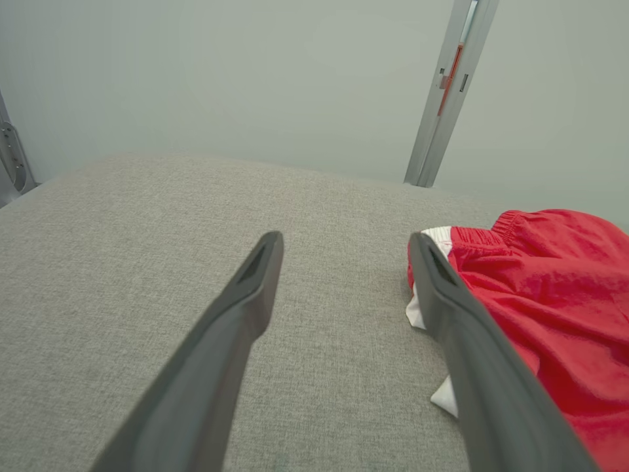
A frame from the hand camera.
Operator: How far apart are pixel (514, 142) and pixel (161, 33) in real space, point to point? A rough figure will do.
Robot: 31 inches
Operator: What's the z-distance of pixel (593, 51) from the camera? A rough figure will do.
Robot: 22 inches
Operator: Quick check: how far is pixel (593, 136) from pixel (69, 91)? A rough figure will do.
Robot: 47 inches
Operator: Camera distance of pixel (514, 142)? A rough figure will do.
Robot: 27 inches
Operator: the depth at pixel (69, 91)? A rough figure will do.
Robot: 29 inches
Operator: Any idea how far pixel (146, 209) is from pixel (60, 160)? A rough figure will do.
Robot: 29 inches
Operator: please estimate depth for pixel (593, 136)
A rough figure will do.
Robot: 26 inches
